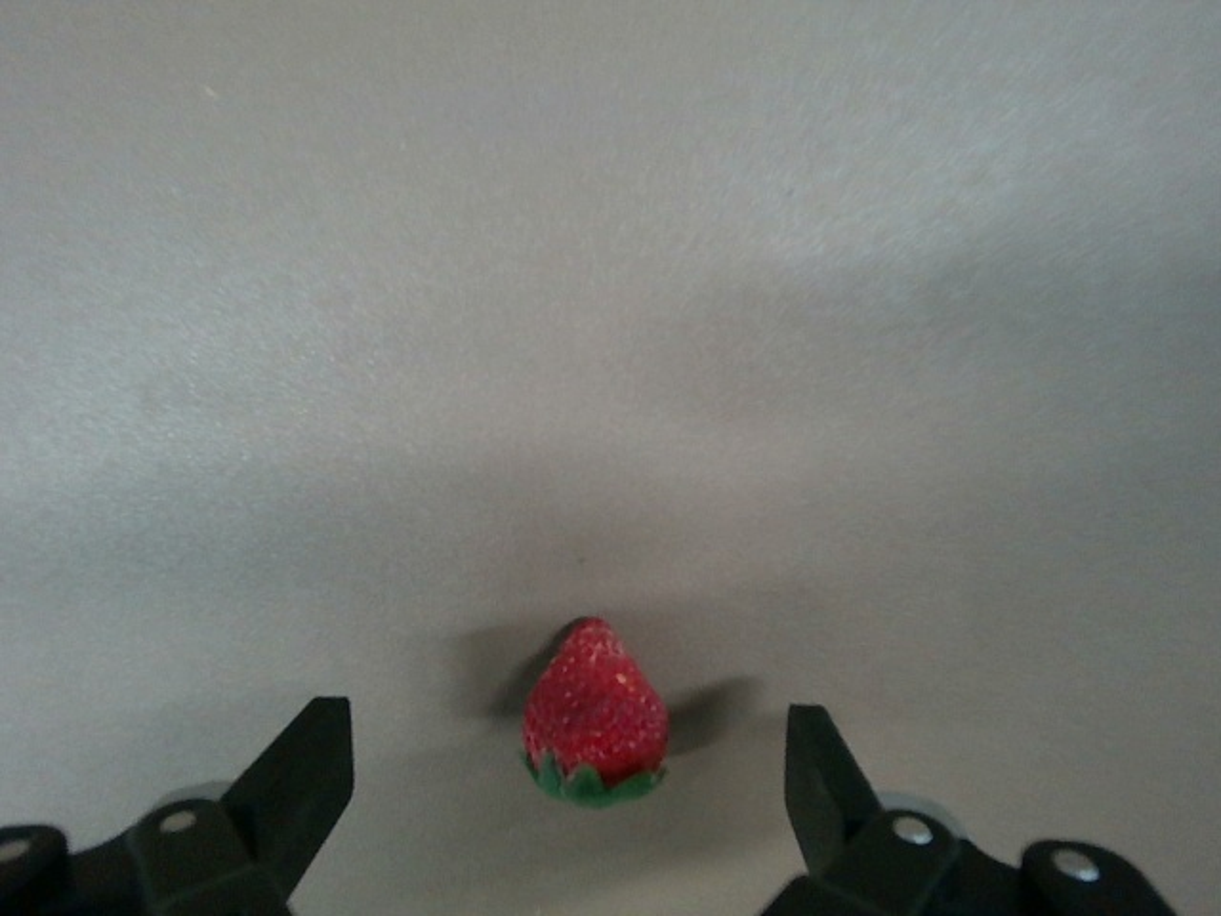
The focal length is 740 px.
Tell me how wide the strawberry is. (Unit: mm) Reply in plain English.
That'd be about 31 mm.
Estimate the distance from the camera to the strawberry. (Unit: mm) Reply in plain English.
Close to 148 mm.
